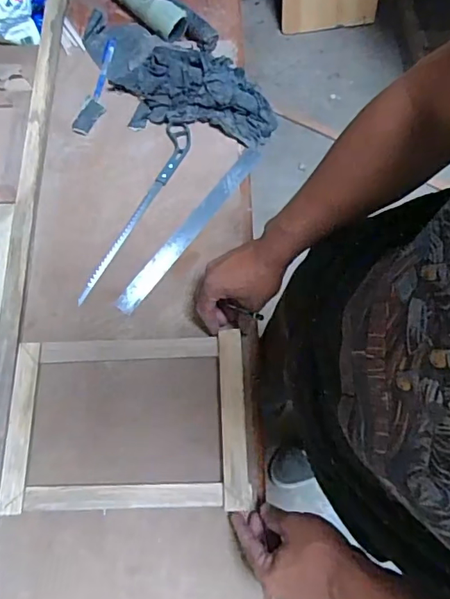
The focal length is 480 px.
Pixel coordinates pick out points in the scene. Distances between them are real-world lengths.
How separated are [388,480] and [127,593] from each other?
0.410 metres

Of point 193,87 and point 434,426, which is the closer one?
point 434,426

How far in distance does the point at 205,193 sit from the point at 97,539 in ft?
1.571

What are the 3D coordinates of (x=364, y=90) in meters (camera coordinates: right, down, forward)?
(0.501, -0.762, 1.655)

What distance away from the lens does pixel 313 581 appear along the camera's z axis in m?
0.495

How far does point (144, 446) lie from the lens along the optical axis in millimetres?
619

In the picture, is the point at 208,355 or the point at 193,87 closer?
the point at 208,355

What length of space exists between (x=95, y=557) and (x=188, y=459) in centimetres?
15.1

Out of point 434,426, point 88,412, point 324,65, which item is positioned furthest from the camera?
point 324,65

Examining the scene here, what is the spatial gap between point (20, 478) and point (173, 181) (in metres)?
0.442

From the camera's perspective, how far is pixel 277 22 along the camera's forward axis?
1.733 meters

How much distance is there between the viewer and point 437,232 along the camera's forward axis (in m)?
0.330

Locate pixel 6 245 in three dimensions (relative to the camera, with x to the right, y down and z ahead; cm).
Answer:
(-31.1, -7.9, 65.9)

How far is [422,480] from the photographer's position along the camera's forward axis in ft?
0.994

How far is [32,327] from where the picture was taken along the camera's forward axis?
0.646 meters

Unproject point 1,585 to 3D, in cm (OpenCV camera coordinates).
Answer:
(-25.2, 31.3, 58.0)

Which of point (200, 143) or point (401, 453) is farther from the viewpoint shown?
point (200, 143)

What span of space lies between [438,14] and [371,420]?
1.881 meters

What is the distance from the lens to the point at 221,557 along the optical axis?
2.008 ft

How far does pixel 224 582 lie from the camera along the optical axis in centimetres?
60.4

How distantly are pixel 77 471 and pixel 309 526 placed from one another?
0.278 metres

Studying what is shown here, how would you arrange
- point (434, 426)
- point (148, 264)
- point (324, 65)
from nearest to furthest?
point (434, 426), point (148, 264), point (324, 65)

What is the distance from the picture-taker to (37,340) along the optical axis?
0.643 metres
